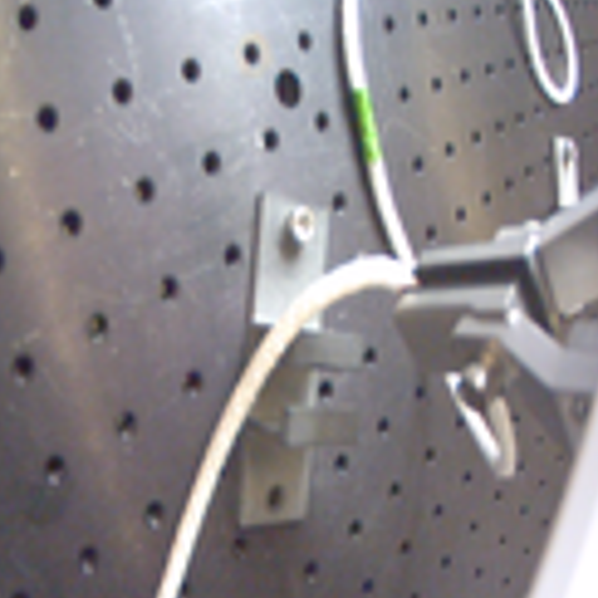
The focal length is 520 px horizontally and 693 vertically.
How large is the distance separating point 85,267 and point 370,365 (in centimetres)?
12.0

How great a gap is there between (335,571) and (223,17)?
17.0 centimetres

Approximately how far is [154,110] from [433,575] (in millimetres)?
210

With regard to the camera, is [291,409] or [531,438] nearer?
[291,409]

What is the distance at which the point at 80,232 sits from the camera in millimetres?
145

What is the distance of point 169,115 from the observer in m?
0.161

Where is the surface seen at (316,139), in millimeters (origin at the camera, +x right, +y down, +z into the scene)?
(7, -46, 196)

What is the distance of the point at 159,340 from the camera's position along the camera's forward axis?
0.526 ft

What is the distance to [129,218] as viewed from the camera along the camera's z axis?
154 mm

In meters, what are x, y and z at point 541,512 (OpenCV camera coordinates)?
(0.164, 0.109, 0.312)

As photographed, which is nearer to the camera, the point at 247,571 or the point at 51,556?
the point at 51,556

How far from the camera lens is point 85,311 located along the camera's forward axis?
146 millimetres

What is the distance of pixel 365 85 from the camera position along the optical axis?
20.2 centimetres

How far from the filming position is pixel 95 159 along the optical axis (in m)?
0.147

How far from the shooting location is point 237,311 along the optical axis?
0.177 m

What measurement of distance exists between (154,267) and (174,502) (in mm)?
59

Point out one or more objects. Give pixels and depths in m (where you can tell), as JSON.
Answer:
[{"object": "cable", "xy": [281, 330]}, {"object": "clip", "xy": [296, 384], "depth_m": 0.186}]

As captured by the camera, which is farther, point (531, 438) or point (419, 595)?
point (531, 438)
